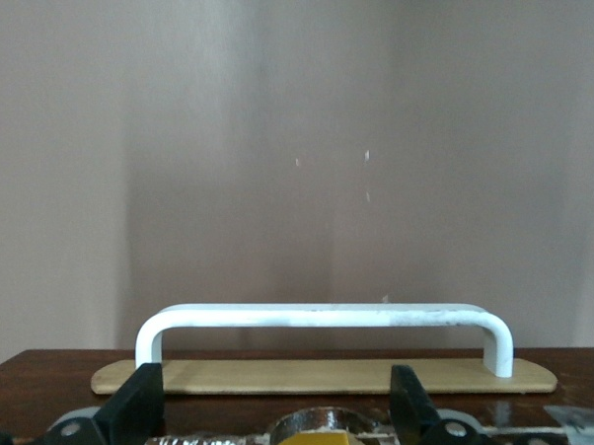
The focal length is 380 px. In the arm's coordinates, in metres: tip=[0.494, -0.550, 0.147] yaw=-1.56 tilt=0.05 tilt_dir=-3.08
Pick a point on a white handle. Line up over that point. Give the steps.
White handle: at (390, 315)
Going straight down, the gripper lands at: (289, 288)
Offset right in the picture: about 0.054 m
Offset up in the picture: about 0.021 m, after correcting for the viewing angle (in raw pixels, the point is below the landing spot)
Picture right, in the arm's axes = (cos(yaw), sin(yaw)) = (cos(-1.56), sin(-1.56)) = (0.011, -1.000)
Picture up, in the arm's axes = (-sin(yaw), cos(yaw)) = (1.000, 0.011)
Move = offset right * picture right + offset up * picture up = 0.054 * (0.011, -1.000) + 0.021 * (1.000, 0.011) = (0.022, -0.054) m
New position = tip + move = (0.494, -0.550) + (0.022, -0.054) = (0.516, -0.604) m
Length of the move = sqrt(0.022^2 + (-0.054)^2) = 0.058 m
Lined up before moving (within 0.02 m)? 0.058 >= 0.02, so no
